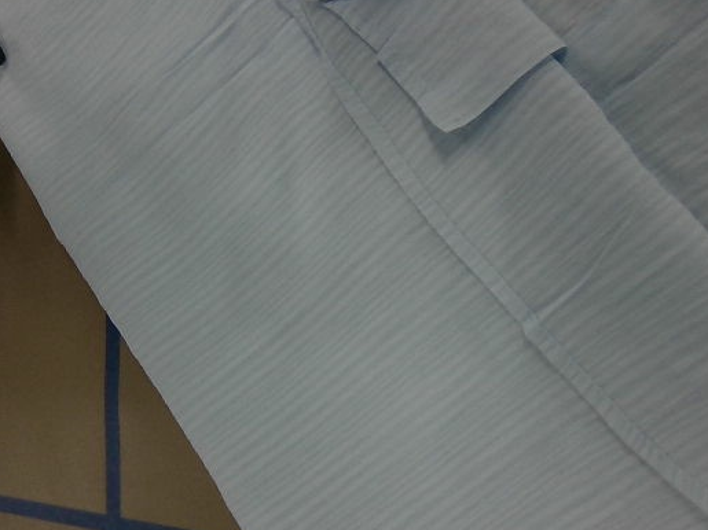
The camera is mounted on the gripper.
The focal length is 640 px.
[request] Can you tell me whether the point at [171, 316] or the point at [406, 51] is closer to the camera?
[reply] the point at [406, 51]
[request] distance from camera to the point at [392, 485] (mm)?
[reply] 286 mm
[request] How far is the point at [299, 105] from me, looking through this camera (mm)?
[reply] 300 mm
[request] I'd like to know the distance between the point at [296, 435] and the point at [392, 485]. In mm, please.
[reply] 50 mm
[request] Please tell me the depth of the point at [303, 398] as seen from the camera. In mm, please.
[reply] 300 mm
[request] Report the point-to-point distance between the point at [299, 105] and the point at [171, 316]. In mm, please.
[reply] 125 mm
